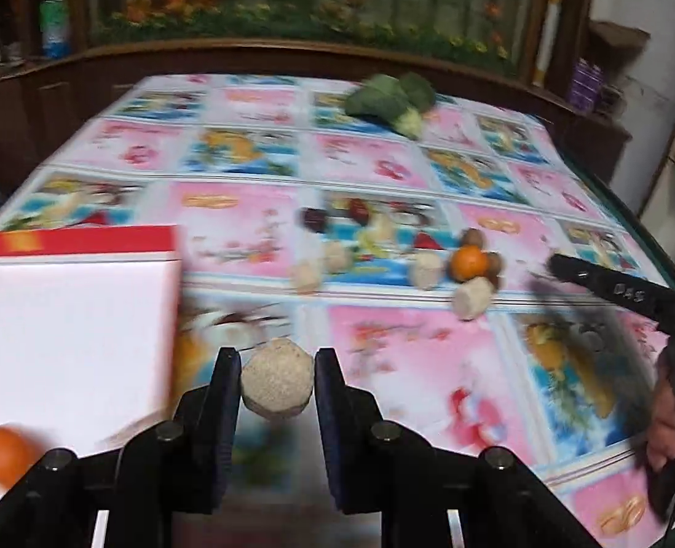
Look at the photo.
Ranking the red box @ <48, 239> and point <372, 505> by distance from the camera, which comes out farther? The red box @ <48, 239>
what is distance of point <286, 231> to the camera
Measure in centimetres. 31 centimetres
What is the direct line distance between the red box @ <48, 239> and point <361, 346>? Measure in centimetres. 23 centimetres
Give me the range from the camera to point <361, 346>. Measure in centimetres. 23 centimetres
